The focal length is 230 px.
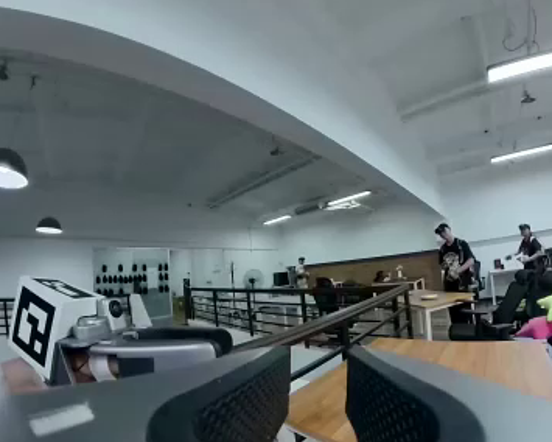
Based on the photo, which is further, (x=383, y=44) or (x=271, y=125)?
(x=383, y=44)

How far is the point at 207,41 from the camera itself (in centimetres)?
104.7

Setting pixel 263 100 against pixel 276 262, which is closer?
pixel 263 100

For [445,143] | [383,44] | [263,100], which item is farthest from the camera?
[445,143]

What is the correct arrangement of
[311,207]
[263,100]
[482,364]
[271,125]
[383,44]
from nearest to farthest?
[482,364] → [263,100] → [271,125] → [383,44] → [311,207]

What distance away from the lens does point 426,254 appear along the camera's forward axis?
5410 mm

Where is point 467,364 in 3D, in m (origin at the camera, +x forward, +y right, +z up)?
(0.738, 0.854, -0.662)

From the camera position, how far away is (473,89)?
239.6 centimetres

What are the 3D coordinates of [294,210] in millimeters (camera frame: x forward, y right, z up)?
(7125, 556, 311)

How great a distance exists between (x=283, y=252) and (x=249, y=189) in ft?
7.874

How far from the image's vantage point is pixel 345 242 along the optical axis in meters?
7.125

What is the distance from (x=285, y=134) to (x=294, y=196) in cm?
539.5

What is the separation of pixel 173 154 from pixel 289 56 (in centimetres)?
372.7

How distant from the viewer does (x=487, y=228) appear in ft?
14.011

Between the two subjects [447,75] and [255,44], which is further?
[447,75]

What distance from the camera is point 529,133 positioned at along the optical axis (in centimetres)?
291.8

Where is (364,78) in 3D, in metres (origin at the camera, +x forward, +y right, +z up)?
(2.515, 1.011, 1.761)

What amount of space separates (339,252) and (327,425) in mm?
6882

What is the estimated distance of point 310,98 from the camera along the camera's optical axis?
1549 millimetres

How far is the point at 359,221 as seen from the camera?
22.732ft

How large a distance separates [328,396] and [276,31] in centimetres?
216.7

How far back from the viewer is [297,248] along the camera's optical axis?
769.3 cm

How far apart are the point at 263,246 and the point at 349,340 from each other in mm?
5975
